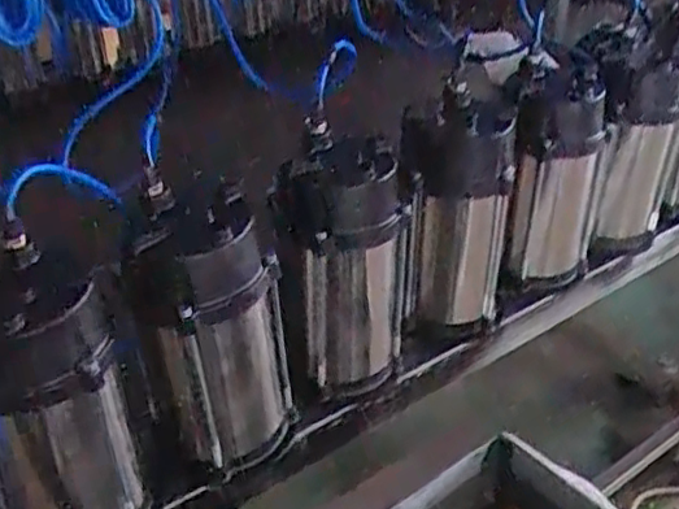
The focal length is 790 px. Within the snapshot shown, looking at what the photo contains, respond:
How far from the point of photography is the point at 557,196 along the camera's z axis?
891mm

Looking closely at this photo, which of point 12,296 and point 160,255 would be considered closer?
point 12,296

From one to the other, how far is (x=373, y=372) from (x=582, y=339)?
1098 millimetres

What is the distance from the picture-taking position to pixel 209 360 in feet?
2.155

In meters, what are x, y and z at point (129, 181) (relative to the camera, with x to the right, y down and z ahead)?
(-0.171, -0.060, 0.644)

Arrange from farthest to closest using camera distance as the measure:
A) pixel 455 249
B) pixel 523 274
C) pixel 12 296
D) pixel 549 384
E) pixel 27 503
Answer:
1. pixel 549 384
2. pixel 523 274
3. pixel 455 249
4. pixel 27 503
5. pixel 12 296

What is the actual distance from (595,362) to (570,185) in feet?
3.317

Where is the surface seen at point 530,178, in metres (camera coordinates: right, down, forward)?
(0.209, -0.083, 0.864)

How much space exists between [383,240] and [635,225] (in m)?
0.437

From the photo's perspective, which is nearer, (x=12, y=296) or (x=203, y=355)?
(x=12, y=296)

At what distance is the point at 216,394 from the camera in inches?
26.79

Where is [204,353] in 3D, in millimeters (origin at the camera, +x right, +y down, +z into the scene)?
(-110, 81, 648)

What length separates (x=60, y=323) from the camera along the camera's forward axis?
22.16 inches

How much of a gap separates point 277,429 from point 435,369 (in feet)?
0.688

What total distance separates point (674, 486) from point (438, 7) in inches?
40.99

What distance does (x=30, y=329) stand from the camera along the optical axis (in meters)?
0.556

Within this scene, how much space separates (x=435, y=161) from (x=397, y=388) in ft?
0.818

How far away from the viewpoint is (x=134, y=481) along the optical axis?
670 mm

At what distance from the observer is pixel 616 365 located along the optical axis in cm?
178.1

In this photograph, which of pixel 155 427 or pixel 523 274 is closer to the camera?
pixel 155 427

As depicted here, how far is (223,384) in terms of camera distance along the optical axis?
26.78 inches

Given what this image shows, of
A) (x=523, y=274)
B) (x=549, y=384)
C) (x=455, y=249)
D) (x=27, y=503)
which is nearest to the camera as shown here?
(x=27, y=503)

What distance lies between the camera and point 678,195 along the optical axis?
41.31 inches
